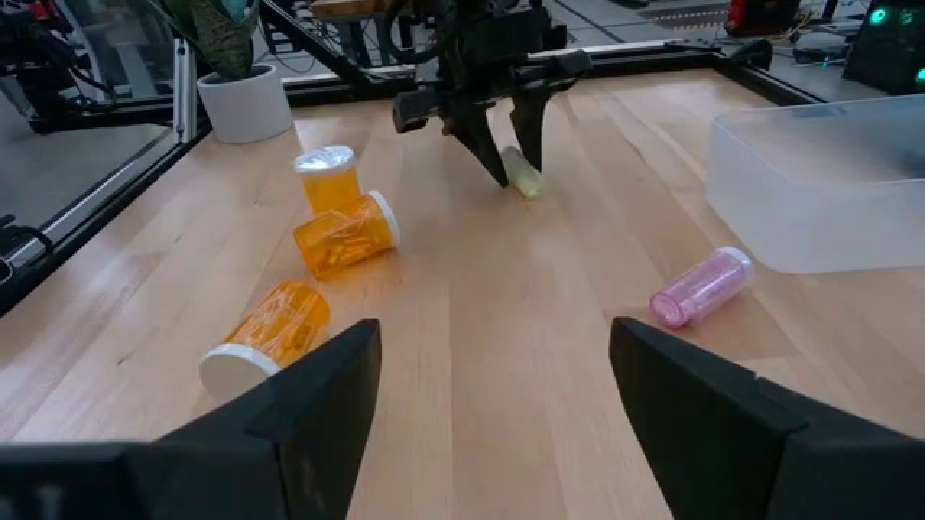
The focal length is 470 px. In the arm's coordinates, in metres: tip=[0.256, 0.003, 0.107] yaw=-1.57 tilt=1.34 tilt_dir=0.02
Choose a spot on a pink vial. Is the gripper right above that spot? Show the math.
Pink vial: at (711, 282)
Where the gripper would land: below the picture
Error right in the picture: about 0.127 m
Error up in the picture: about 0.141 m
Picture right, in the arm's axes = (cos(yaw), sin(yaw)) = (cos(-1.57), sin(-1.57)) = (0.001, -1.000)
Picture up, in the arm's axes = (-sin(yaw), cos(yaw)) = (1.000, 0.001)
Move = error right * picture right + error up * picture up = 0.127 * (0.001, -1.000) + 0.141 * (1.000, 0.001) = (0.141, -0.127) m
Target = tip + move = (0.256, 0.003) + (0.141, -0.127) = (0.397, -0.124) m
Distance to move = sqrt(0.141^2 + (-0.127)^2) = 0.190 m
Lined up (within 0.02 m)? 0.190 >= 0.02, so no
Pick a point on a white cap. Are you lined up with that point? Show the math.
White cap: at (325, 161)
Where the gripper would land: below the picture
Error right in the picture: about -0.115 m
Error up in the picture: about 0.246 m
Picture right, in the arm's axes = (cos(yaw), sin(yaw)) = (cos(-1.57), sin(-1.57)) = (0.001, -1.000)
Picture up, in the arm's axes = (-sin(yaw), cos(yaw)) = (1.000, 0.001)
Move = error right * picture right + error up * picture up = -0.115 * (0.001, -1.000) + 0.246 * (1.000, 0.001) = (0.246, 0.115) m
Target = tip + move = (0.256, 0.003) + (0.246, 0.115) = (0.502, 0.118) m
Distance to move = sqrt(0.246^2 + 0.115^2) = 0.272 m
Lined up (within 0.02 m)? 0.272 >= 0.02, so no
